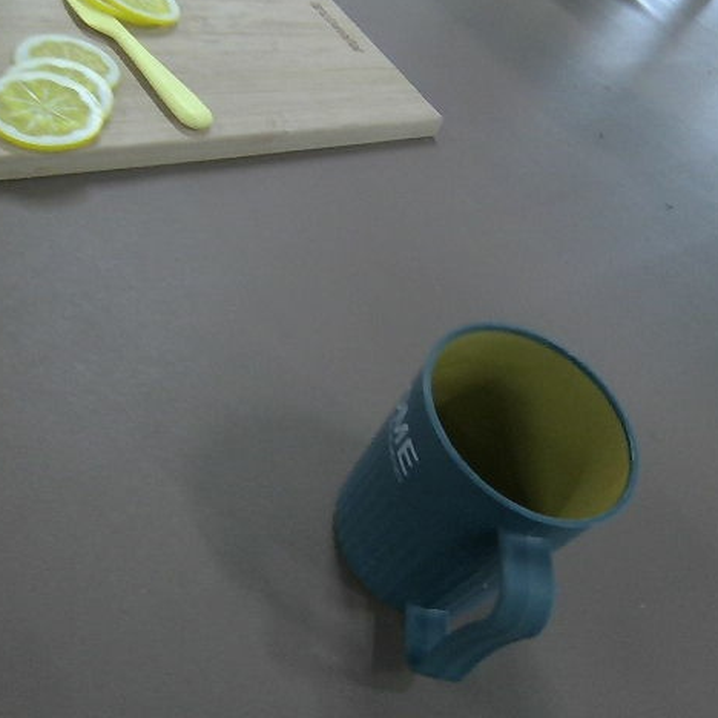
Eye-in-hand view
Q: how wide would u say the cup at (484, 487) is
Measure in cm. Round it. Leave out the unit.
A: 8
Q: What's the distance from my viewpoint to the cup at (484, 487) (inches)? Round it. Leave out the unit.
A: 8
